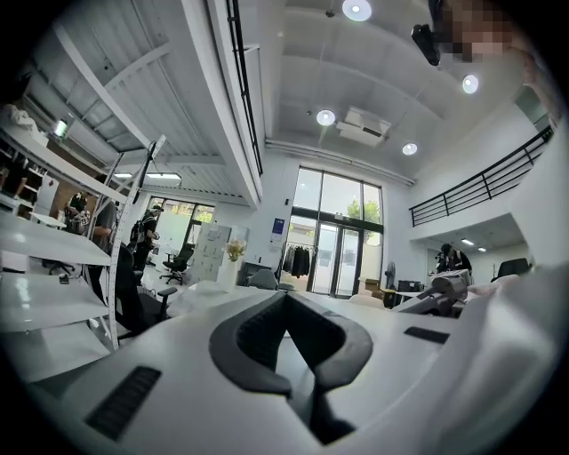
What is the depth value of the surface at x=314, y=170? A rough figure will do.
4.8 metres
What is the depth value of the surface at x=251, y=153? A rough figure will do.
2.3 metres
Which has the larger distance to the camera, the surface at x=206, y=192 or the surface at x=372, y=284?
the surface at x=206, y=192
